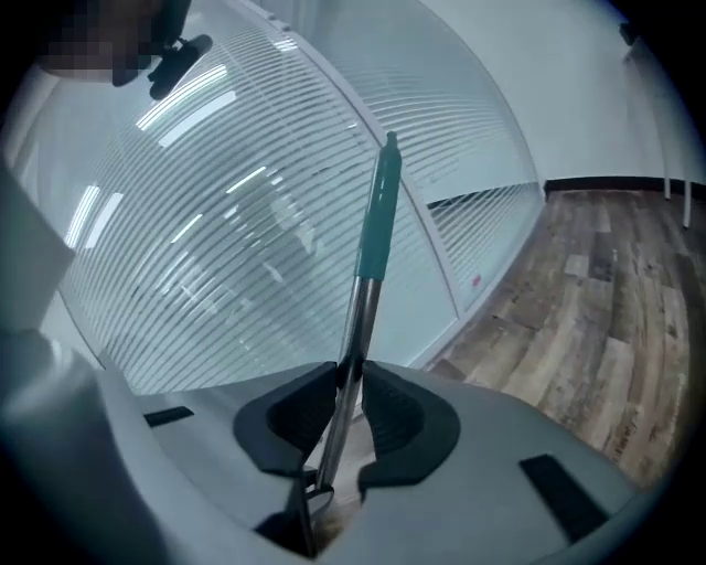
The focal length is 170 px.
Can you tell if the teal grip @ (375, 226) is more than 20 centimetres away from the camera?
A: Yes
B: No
B
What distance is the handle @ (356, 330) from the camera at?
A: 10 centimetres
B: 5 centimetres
A
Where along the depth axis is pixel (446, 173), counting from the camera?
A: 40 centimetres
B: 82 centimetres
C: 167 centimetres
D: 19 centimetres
A
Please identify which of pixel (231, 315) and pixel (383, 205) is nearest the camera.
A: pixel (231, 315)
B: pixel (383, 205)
B
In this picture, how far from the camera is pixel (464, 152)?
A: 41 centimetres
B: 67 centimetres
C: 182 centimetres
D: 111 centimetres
A
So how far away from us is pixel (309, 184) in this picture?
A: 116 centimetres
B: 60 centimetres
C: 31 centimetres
C
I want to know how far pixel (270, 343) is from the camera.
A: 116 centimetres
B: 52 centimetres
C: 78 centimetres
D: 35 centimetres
D
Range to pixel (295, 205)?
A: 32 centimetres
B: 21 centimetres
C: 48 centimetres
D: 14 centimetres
A
